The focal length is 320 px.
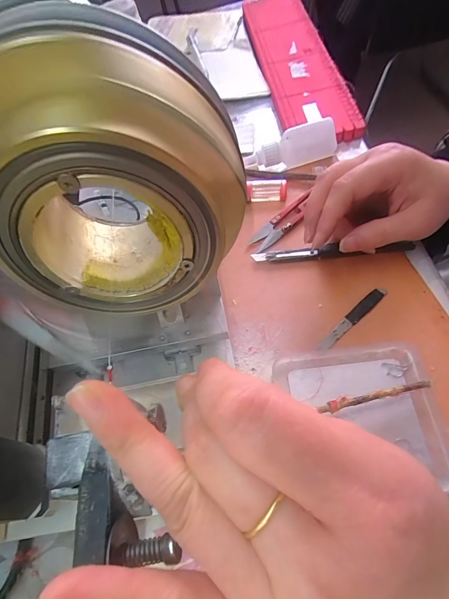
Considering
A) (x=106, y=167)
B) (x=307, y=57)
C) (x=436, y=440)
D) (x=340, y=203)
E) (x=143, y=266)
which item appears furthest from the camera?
(x=307, y=57)

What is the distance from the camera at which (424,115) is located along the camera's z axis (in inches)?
63.87

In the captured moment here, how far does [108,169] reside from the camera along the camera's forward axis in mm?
117

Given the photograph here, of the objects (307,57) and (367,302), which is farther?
(307,57)

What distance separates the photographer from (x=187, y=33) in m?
0.566

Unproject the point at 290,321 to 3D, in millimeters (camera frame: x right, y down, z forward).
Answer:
(57, 24, 280)

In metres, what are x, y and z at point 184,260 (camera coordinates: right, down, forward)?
(-0.019, -0.015, 0.156)

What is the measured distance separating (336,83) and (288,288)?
285 mm

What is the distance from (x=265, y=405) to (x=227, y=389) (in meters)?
0.011

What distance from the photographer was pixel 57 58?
0.365 feet

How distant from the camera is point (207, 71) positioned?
0.500 m

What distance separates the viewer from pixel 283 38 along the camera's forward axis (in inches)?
20.19

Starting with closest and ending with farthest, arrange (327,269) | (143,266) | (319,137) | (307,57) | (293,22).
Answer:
(143,266) < (327,269) < (319,137) < (307,57) < (293,22)

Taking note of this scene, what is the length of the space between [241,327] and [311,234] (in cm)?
9.2

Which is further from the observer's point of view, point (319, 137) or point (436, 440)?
point (319, 137)

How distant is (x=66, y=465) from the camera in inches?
4.44

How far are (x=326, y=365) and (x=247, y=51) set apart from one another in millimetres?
473

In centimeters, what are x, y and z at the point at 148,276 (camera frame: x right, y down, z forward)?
(-3.8, -0.8, 16.4)

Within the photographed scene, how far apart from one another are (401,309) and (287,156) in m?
0.208

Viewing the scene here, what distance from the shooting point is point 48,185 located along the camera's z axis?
0.118 metres

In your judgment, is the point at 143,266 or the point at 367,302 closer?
the point at 143,266

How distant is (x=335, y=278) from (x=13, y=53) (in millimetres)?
254

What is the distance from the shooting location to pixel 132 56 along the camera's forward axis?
0.374 ft
